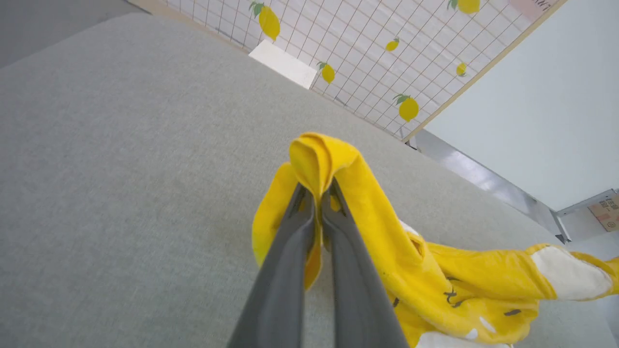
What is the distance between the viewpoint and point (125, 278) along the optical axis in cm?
17.3

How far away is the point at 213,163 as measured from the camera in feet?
0.814

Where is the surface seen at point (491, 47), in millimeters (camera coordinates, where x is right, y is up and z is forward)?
(555, 360, 697)

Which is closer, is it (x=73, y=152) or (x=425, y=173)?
(x=73, y=152)

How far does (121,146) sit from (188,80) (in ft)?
0.403

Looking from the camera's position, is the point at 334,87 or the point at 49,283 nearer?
the point at 49,283

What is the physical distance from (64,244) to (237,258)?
0.423 ft

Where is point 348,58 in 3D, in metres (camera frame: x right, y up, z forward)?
(0.138, 0.374, 0.823)

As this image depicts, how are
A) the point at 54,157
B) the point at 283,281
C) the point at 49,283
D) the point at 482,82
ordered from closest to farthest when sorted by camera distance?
the point at 283,281 → the point at 49,283 → the point at 54,157 → the point at 482,82

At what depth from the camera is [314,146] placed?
9.6 centimetres

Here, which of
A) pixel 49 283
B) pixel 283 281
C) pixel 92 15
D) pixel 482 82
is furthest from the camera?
pixel 482 82

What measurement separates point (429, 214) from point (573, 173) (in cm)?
143.3

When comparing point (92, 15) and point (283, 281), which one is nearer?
point (283, 281)

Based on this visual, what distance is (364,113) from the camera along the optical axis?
3.156ft

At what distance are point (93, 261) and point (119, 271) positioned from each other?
2.0 centimetres

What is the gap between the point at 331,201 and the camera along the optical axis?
0.315 ft

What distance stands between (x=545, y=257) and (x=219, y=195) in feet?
1.148

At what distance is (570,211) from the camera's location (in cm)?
131.8

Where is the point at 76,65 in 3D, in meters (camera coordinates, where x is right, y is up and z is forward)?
(-0.265, 0.114, 0.256)

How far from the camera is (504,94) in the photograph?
0.968 metres

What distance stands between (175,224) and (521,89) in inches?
50.49

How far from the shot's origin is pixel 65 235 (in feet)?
0.559

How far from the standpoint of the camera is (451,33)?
69.7 centimetres
